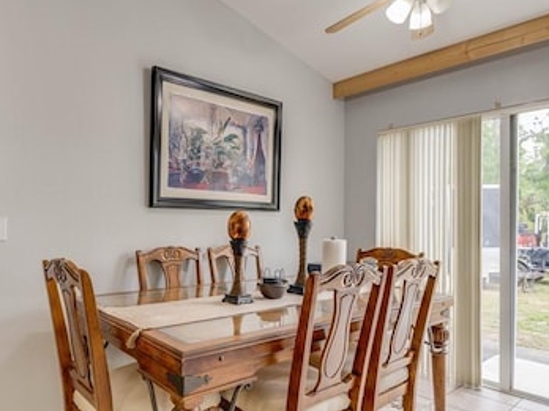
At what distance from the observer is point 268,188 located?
128 inches

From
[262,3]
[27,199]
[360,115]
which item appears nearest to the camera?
[27,199]

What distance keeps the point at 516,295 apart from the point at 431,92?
1.64 metres

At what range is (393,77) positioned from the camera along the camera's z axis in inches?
138

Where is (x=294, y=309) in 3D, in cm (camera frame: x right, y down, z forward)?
(7, 47, 184)

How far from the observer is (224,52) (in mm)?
2959

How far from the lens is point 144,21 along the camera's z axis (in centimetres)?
248

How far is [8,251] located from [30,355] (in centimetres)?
56

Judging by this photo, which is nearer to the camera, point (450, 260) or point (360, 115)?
point (450, 260)

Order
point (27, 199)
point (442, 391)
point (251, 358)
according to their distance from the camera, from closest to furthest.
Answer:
point (251, 358) → point (27, 199) → point (442, 391)

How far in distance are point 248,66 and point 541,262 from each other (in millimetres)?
2501

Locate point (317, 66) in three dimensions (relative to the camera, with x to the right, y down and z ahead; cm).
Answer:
(34, -119, 368)

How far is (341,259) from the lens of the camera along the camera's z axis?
88.4 inches

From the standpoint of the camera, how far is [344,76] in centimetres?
379

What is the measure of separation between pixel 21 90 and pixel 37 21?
39cm

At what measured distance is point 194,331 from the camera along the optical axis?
1.39 metres

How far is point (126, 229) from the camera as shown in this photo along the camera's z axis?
2344 mm

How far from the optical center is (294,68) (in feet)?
11.6

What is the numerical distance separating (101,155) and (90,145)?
0.08 metres

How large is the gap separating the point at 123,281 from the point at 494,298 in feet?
8.63

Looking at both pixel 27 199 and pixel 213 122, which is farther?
pixel 213 122

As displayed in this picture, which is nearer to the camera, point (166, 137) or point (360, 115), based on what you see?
point (166, 137)

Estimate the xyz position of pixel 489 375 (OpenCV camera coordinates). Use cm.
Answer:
(156, 127, 321)
